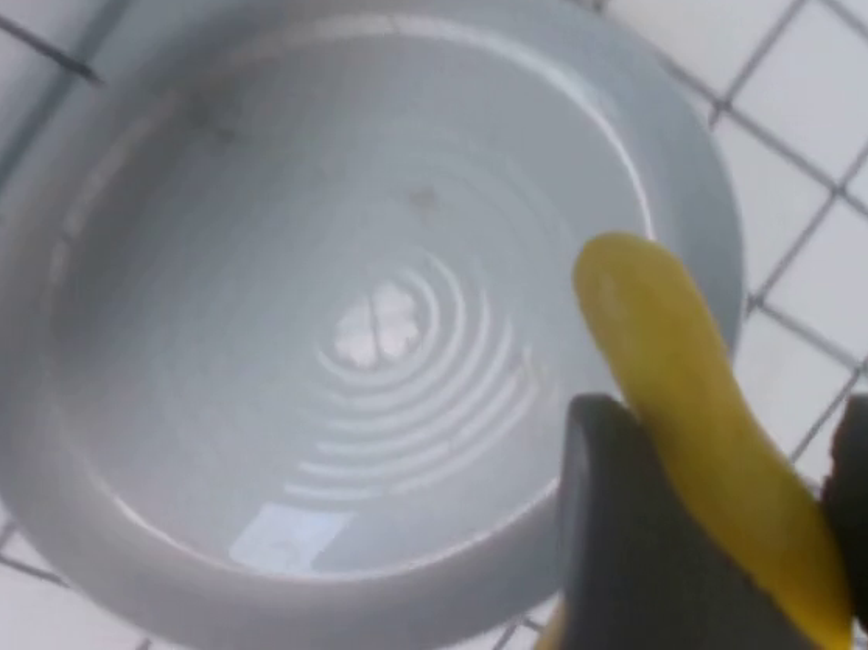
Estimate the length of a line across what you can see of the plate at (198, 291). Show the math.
True size ≈ 18.2 cm
Opposite edges: (121, 616), (567, 2)
Size in pixels = √((567 - 121)² + (616 - 2)²) = 759 px
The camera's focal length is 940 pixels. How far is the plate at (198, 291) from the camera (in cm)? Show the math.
Distance = focal length · true size / size in pixels = 940 · 18.2 / 759 = 22.5 cm
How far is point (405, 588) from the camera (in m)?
0.260
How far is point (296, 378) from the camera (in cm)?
24.0
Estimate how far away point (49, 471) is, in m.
0.226
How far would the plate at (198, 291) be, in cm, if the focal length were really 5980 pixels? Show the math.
Distance = focal length · true size / size in pixels = 5980 · 18.2 / 759 = 143.4 cm
